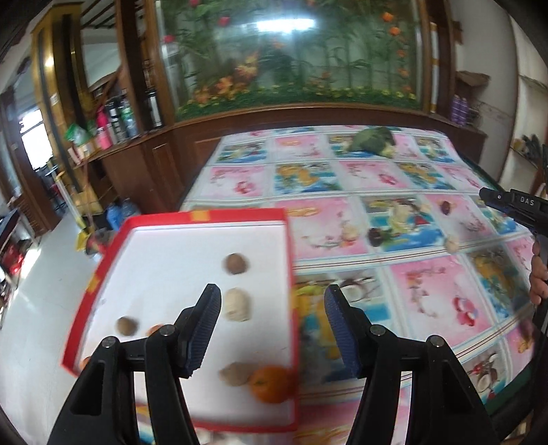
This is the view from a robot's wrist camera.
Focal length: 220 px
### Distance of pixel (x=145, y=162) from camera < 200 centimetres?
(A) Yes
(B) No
A

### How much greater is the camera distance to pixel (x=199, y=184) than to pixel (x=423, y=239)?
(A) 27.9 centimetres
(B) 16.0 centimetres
B

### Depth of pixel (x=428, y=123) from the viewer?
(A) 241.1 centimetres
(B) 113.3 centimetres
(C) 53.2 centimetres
B

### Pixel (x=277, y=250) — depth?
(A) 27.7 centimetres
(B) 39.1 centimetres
A

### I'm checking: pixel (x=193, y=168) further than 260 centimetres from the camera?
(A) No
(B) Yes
A

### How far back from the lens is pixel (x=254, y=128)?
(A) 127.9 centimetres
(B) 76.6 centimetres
A

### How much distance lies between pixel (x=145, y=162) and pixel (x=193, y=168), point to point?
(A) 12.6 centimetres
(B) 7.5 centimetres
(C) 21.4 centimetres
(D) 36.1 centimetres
D

